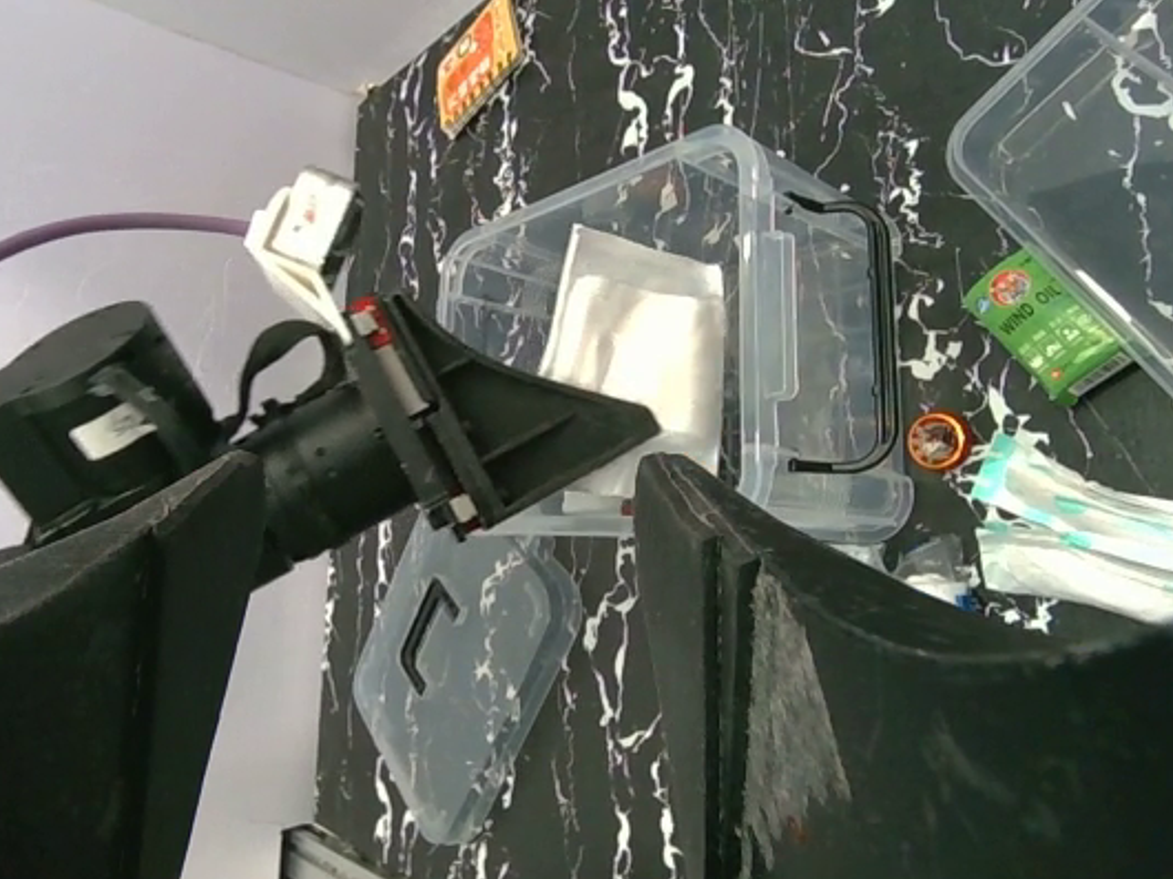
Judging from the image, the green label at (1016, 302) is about 2.3 inches long.
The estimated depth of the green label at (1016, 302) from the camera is 13.5 inches.
